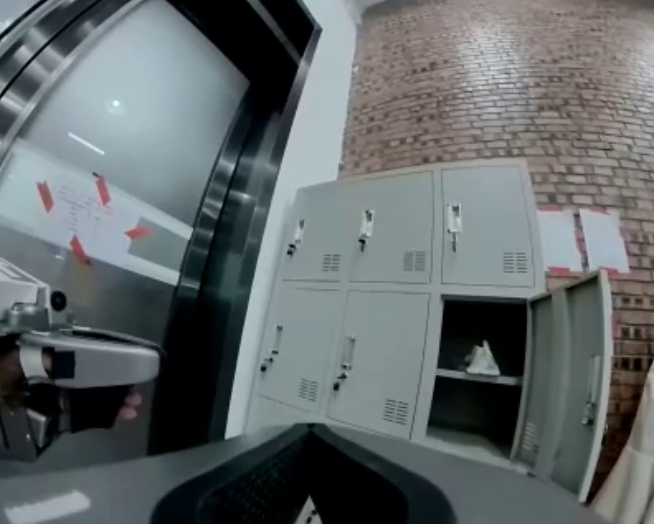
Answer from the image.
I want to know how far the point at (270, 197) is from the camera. 1010mm or so.
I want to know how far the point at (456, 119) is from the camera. 1389mm or so.
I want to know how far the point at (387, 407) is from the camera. 624mm or so.
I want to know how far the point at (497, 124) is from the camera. 1254mm or so.
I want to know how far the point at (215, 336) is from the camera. 793mm or so.
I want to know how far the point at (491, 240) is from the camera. 679mm or so.
